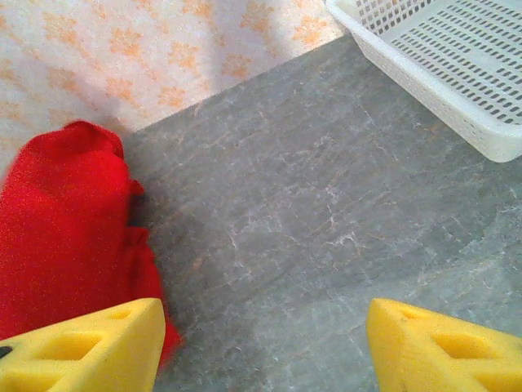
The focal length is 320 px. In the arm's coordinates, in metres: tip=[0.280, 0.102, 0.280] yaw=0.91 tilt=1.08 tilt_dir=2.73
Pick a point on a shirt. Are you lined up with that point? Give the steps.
Shirt: pixel (65, 220)
Where the gripper would land, going straight down: (383, 370)
Gap right in the picture: about -0.312 m
Gap up in the picture: about 0.155 m
Picture right, in the arm's axes = (cos(yaw), sin(yaw)) = (cos(0.91), sin(0.91)) = (0.614, 0.790)
Picture up, in the arm's axes = (-sin(yaw), cos(yaw)) = (-0.790, 0.614)
Move = gap right * picture right + gap up * picture up = -0.312 * (0.614, 0.790) + 0.155 * (-0.790, 0.614) = (-0.314, -0.151) m
Goal = tip + move = (0.280, 0.102) + (-0.314, -0.151) = (-0.034, -0.049) m
Length of the move = sqrt((-0.314)^2 + (-0.151)^2) = 0.348 m
Lined up (within 0.02 m)? 0.348 >= 0.02, so no
